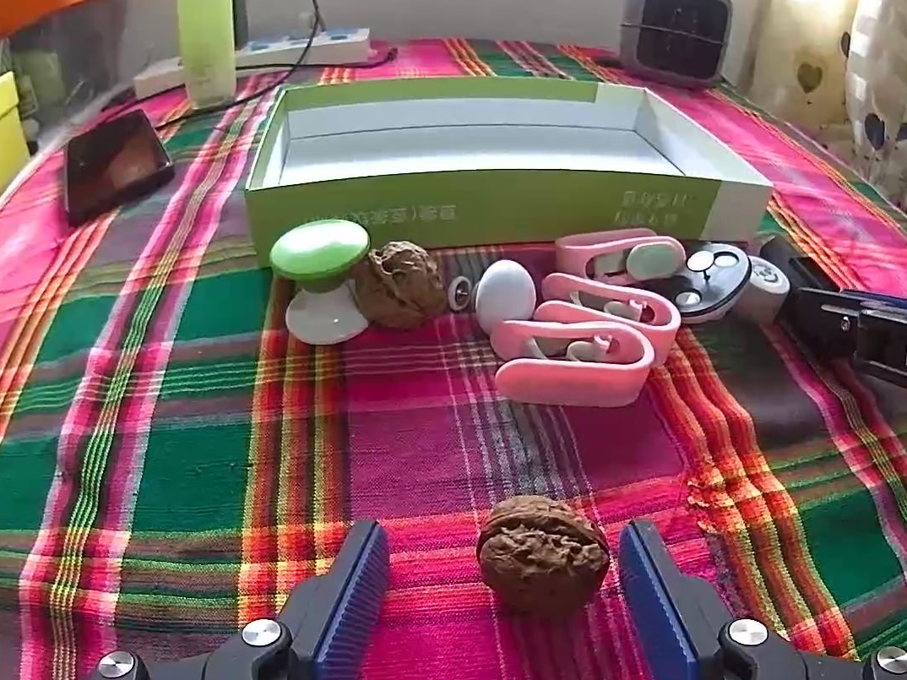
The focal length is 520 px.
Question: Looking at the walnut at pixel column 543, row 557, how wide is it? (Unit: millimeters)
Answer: About 28 mm.

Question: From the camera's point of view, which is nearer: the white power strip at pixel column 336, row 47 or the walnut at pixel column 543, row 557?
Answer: The walnut is in front.

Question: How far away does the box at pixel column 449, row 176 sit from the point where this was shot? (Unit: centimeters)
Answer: 18.0 cm or so.

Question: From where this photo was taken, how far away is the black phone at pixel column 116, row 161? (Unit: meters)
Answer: It's 0.241 m away.

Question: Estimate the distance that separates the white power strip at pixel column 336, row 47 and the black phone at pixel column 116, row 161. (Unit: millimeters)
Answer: It's about 260 mm.

